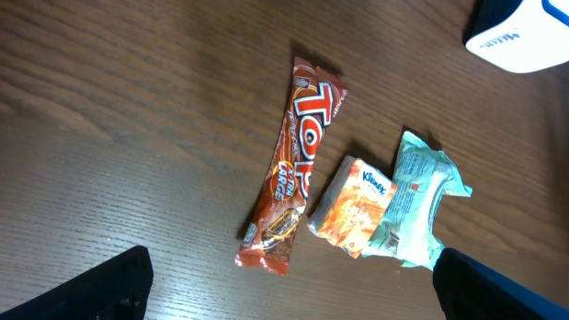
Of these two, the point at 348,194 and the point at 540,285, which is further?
the point at 540,285

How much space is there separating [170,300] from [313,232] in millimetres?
132

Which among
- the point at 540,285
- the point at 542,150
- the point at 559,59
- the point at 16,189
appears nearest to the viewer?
the point at 16,189

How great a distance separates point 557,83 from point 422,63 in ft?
0.620

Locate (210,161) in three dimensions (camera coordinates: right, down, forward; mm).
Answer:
(-59, 1, 242)

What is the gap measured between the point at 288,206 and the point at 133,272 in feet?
0.509

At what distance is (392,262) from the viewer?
30.6 centimetres

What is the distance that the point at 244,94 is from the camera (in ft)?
0.794

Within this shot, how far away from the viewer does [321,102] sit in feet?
0.742

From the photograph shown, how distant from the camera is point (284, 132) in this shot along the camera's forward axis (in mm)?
249

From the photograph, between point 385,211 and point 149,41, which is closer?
point 149,41

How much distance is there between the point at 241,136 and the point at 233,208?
6.1 centimetres

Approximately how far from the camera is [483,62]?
0.988 feet

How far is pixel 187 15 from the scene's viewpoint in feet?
0.731

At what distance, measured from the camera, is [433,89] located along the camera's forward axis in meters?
0.290

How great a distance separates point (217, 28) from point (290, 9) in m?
0.062

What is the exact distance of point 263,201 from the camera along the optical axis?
0.247m

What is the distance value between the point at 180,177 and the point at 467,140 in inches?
11.31

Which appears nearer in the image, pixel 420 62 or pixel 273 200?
pixel 273 200

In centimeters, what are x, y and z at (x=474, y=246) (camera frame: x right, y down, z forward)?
(21.8, 10.0, 33.4)

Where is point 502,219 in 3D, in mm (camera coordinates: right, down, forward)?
(255, 69, 340)

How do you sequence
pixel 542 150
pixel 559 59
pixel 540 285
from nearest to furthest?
pixel 559 59 → pixel 542 150 → pixel 540 285

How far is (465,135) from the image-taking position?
0.308m
